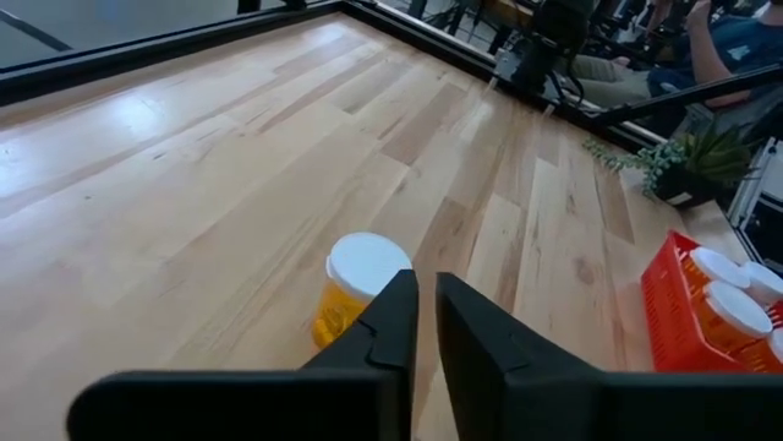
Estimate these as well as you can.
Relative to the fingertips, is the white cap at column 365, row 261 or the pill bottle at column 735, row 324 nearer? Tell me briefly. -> Pretty sure it's the white cap.
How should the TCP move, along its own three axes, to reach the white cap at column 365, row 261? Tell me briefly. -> You'd move 2.5 cm left, 3.3 cm down and 9.0 cm forward.
